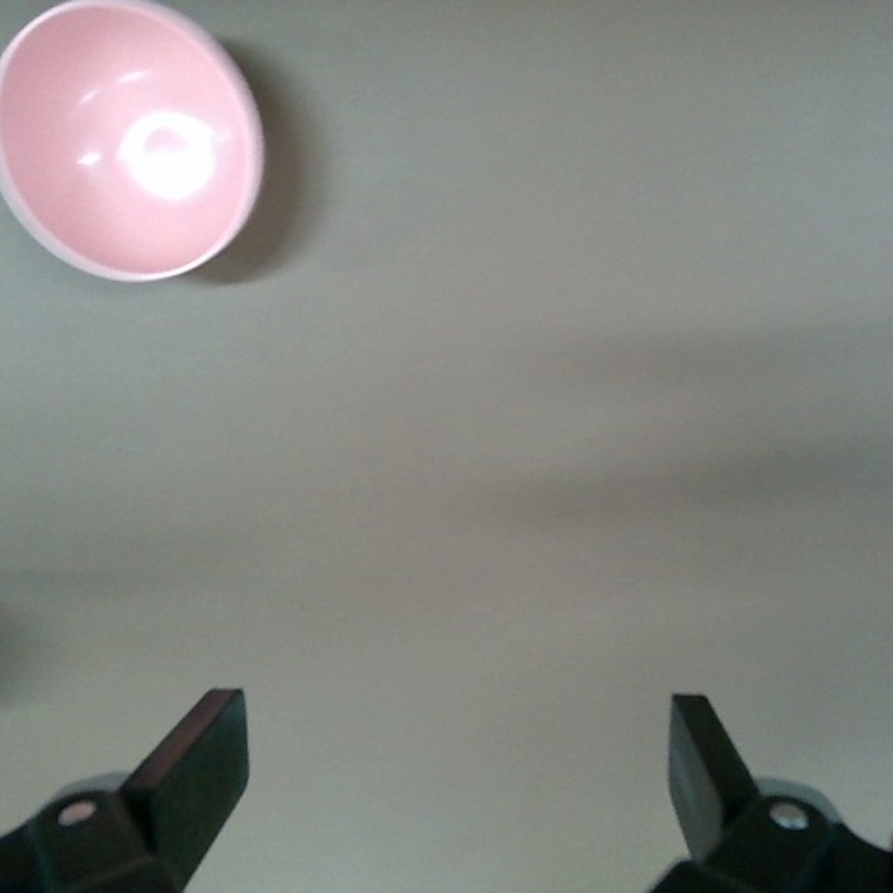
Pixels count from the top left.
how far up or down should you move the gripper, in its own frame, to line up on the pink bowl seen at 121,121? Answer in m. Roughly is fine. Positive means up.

0.22

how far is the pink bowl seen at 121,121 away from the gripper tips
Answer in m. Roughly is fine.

0.40

